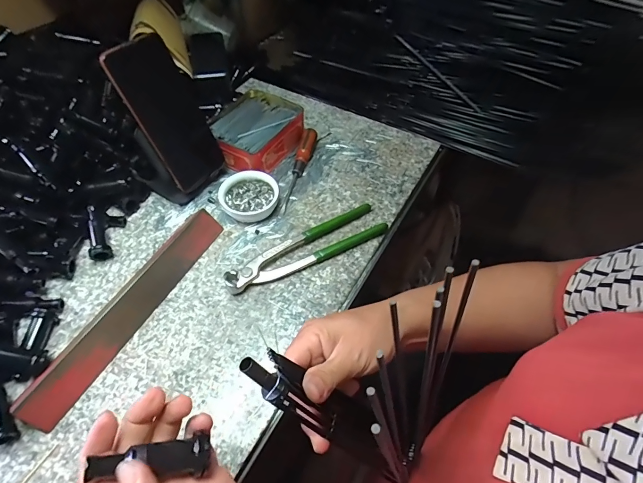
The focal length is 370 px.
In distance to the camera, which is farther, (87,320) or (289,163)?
(289,163)

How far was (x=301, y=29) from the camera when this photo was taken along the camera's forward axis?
777mm

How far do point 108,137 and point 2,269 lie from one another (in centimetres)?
21.0

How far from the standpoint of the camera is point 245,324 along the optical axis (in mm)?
382

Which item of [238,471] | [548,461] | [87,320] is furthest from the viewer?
[87,320]

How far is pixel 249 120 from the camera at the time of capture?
0.532m

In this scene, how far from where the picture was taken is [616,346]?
0.779ft

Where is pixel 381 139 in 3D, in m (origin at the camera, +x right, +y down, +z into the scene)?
(0.091, -0.155, 0.571)

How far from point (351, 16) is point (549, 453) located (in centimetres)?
70.6

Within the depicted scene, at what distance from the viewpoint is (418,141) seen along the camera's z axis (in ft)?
1.877

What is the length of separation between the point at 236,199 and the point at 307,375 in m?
0.279

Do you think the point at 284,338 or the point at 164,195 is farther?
the point at 164,195

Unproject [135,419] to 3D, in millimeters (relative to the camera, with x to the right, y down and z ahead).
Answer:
(-114, 109, 222)

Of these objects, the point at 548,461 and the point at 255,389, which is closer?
the point at 548,461

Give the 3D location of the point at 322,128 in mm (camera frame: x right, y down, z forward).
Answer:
(1, -178, 589)

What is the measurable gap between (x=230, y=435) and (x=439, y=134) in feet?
1.650

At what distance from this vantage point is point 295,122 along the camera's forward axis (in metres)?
0.534

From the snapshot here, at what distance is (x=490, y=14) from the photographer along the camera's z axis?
57.4 centimetres

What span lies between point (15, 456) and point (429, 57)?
2.385 feet

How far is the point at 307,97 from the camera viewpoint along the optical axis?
637mm

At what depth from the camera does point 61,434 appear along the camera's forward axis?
0.316 m

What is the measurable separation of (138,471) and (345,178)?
0.413 metres

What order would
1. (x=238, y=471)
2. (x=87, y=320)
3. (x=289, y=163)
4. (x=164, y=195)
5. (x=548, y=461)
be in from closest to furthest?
(x=548, y=461)
(x=238, y=471)
(x=87, y=320)
(x=164, y=195)
(x=289, y=163)
